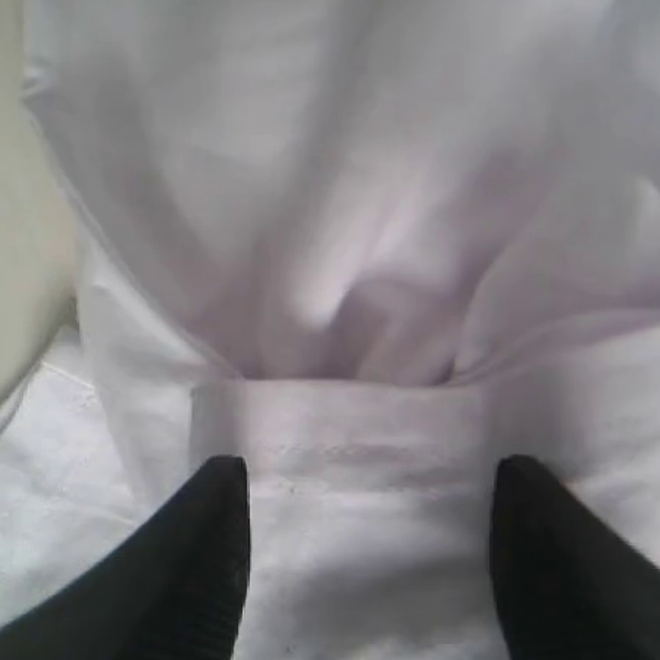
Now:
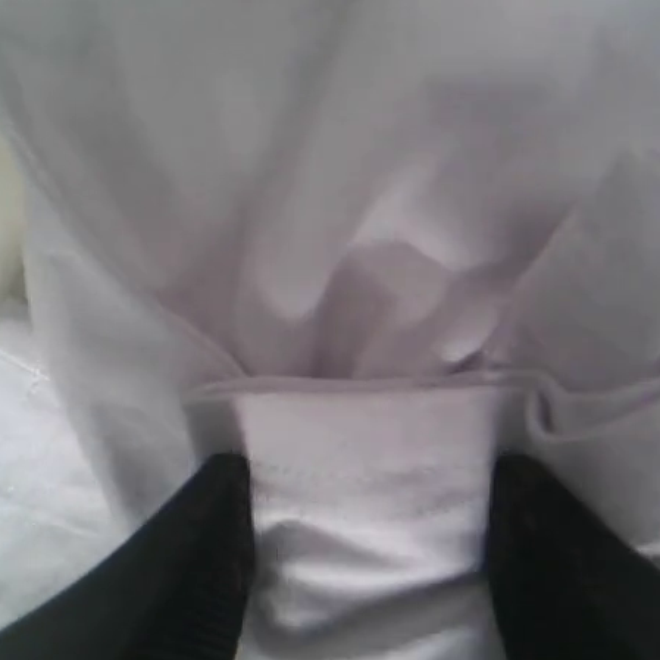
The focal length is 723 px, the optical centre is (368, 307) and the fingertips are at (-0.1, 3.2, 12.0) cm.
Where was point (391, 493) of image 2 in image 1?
[383, 481]
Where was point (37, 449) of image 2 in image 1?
[89, 452]
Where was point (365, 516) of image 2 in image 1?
[360, 501]
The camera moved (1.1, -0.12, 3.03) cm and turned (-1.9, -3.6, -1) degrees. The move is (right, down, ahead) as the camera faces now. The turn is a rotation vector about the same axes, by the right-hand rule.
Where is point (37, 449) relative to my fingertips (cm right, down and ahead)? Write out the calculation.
Same point in image 1: (89, 452)
Lens distortion: small
With the camera's turn undone = (89, 452) rotated by (1.9, 3.6, 1) degrees = (139, 420)
Disparity in x = 139 - 37 = 102 px
Pixels from centre = 139 - 368 = -229 px
Depth = (focal length × move right - pixels from centre × move ahead) / disparity = (723 × 1.1 - (-229) × 3.03) / 102 = (795.3 - (-693.87)) / 102 = 1489.17 / 102 = 14.6 cm
Right of the camera = (x - centre x) × depth / focal length = (37 - 368) × 14.6 / 723 = -6.7 cm
Down from the camera = (y - centre y) × depth / focal length = (449 - 307) × 14.6 / 723 = 2.9 cm
From the fingertips = (right, down, depth) - fingertips = (-6.7, 2.9, 14.6) - (-0.1, 3.2, 12.0) = (-6.6, -0.3, 2.6) cm
Between the fingers? no
